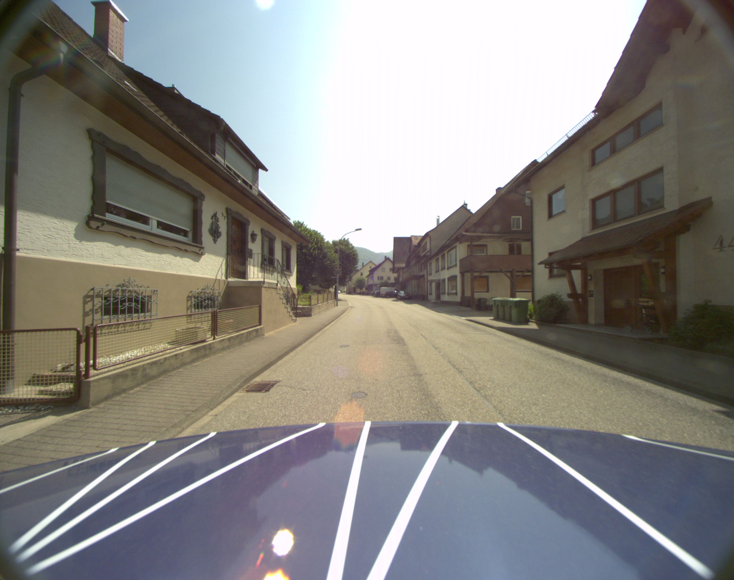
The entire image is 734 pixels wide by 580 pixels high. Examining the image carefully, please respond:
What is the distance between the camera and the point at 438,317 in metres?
16.4

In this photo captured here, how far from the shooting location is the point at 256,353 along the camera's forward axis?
655cm

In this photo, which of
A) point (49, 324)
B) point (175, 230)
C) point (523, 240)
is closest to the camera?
point (49, 324)

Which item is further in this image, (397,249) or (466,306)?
(397,249)

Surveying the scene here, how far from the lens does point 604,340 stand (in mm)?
7754

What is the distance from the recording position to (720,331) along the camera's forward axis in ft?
18.1

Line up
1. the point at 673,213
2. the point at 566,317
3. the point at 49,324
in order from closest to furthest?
the point at 49,324 < the point at 673,213 < the point at 566,317

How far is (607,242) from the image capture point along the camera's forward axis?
845 cm

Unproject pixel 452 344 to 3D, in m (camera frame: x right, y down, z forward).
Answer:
(2.63, 1.62, 8.10)

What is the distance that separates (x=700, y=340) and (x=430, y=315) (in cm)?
1270

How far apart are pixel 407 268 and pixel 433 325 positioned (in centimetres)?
4743

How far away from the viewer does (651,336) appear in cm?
707

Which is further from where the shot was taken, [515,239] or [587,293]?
[515,239]

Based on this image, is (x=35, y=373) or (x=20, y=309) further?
(x=20, y=309)

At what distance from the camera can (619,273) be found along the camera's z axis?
28.5 feet

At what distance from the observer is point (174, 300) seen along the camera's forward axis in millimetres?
6070

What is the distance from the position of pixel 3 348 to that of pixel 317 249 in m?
30.4

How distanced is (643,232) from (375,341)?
27.3 feet

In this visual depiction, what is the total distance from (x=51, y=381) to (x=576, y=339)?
466 inches

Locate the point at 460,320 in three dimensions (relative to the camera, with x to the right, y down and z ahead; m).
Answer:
(5.35, 1.58, 14.94)

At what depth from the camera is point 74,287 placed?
410 centimetres

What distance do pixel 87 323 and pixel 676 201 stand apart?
43.4 feet

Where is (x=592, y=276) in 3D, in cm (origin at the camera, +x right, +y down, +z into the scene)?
(817, -58, 939)
